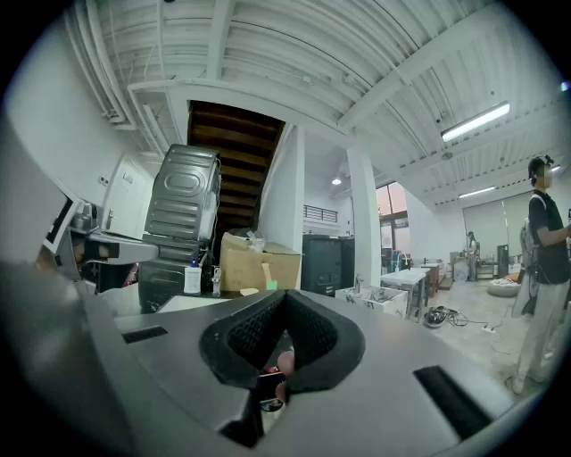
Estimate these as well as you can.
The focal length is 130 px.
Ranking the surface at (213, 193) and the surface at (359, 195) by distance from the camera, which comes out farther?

the surface at (359, 195)

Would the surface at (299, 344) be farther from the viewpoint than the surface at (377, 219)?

no

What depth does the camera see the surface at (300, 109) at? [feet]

4.2 feet

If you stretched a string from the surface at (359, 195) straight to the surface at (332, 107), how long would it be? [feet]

4.1 feet

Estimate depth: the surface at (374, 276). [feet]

4.3 feet

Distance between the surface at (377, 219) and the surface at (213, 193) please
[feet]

6.1 feet

